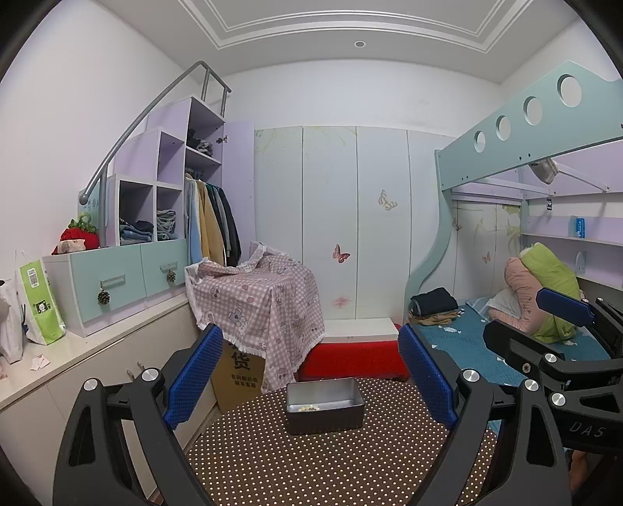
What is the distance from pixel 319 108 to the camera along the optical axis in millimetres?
1624

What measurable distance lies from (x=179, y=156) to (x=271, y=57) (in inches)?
50.96

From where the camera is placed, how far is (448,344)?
1.162m

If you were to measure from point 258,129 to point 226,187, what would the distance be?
1.789 ft

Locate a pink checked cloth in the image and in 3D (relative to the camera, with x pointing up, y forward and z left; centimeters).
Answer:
(257, 308), at (-20.5, 101.3, 23.8)

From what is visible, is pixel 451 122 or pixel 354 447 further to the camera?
pixel 451 122

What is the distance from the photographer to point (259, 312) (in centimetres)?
101.1

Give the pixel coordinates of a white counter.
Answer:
(58, 358)

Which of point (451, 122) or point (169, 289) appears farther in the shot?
point (451, 122)

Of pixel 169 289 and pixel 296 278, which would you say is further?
pixel 296 278

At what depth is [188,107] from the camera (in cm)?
110.4

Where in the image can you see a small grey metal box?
[325, 405]

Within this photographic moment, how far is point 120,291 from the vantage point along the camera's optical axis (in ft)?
2.368

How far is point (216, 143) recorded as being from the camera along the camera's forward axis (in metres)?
1.603

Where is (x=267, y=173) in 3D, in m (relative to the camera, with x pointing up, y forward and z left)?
(0.660, 1.708, 0.339)

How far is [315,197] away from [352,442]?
1.575m

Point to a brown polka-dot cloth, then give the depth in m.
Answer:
(312, 463), 0.296 m

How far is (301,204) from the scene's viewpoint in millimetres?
1720

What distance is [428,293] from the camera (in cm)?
157.8

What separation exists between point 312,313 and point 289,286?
41.6cm

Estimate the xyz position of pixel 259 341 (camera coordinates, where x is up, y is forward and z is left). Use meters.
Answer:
(-0.356, 1.003, 0.233)
